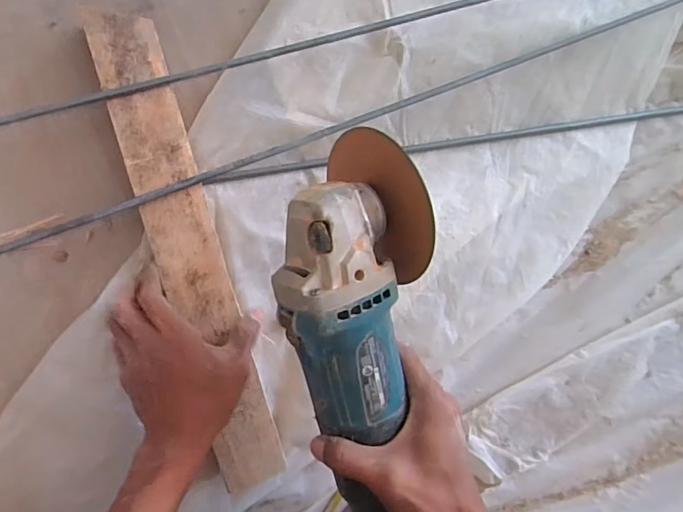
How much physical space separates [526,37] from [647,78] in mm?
146

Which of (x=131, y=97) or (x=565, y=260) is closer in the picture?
(x=131, y=97)

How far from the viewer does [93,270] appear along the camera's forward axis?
16.47 inches

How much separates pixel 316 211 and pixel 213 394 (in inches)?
6.38

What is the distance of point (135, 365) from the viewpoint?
0.358m

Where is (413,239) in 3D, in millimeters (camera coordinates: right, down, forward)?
(42, -10, 306)

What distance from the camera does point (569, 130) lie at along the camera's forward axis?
528 mm

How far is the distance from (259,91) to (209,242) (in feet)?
0.469

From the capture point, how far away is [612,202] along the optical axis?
0.539 m

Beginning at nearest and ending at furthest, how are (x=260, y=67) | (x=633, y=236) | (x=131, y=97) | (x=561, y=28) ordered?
(x=131, y=97) < (x=260, y=67) < (x=561, y=28) < (x=633, y=236)

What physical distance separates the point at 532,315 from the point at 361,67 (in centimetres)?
29.8

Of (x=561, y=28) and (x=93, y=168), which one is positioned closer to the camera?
(x=93, y=168)

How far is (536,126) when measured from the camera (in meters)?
0.524

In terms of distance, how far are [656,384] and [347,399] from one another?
1.411ft

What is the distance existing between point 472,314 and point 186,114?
0.324m

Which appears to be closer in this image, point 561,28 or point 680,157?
point 561,28

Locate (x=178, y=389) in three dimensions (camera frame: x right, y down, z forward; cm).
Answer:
(-11.6, 9.5, 34.5)

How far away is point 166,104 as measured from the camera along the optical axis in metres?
0.396

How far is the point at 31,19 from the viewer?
0.400 m

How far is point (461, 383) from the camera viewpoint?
1.639 ft

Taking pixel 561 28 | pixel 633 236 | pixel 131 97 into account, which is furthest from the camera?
pixel 633 236

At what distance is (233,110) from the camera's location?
0.432 m

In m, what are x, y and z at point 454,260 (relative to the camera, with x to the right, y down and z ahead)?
(0.103, 0.004, 0.477)
